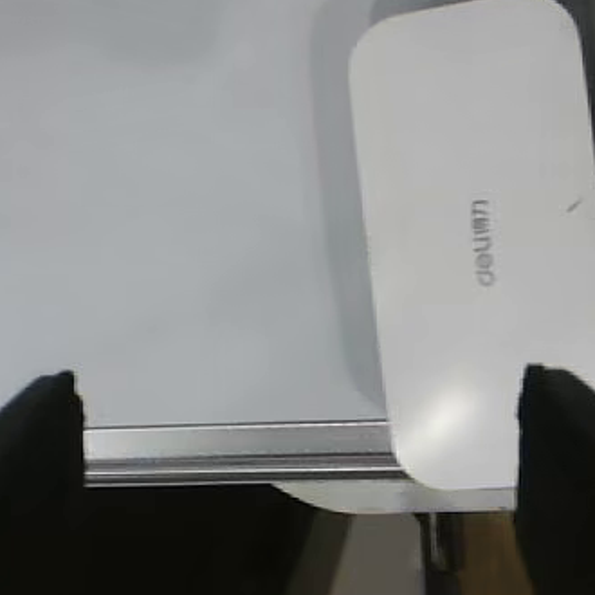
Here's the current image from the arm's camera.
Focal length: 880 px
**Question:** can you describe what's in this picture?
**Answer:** a white rounded block with a deli logo sits against a pale board with a silver metal edge, with dark gripper fingers at both sides.

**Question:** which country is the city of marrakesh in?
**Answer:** marrakesh is in morocco.

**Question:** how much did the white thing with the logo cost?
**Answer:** can't tell from a photo

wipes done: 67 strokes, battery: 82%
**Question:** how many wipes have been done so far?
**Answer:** 67 strokes

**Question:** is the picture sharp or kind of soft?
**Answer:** kind of soft and blurry

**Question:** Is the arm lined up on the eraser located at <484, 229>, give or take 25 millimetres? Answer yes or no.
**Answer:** No.

